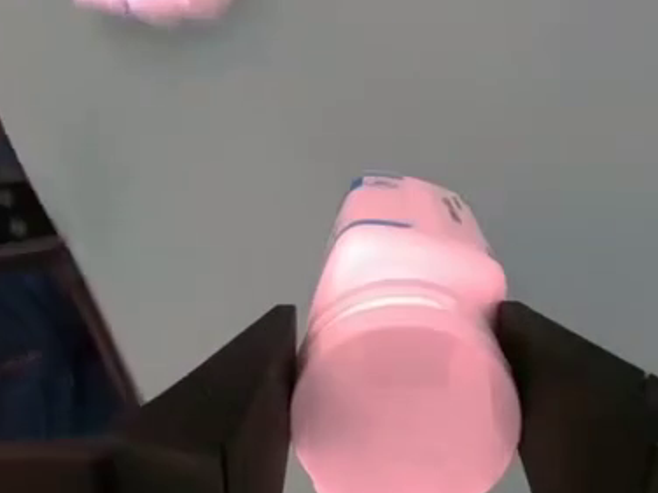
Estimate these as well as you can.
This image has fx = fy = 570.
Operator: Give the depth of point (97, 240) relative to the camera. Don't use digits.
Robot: thirty centimetres
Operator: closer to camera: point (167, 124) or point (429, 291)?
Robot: point (429, 291)
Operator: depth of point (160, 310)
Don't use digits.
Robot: twenty-nine centimetres
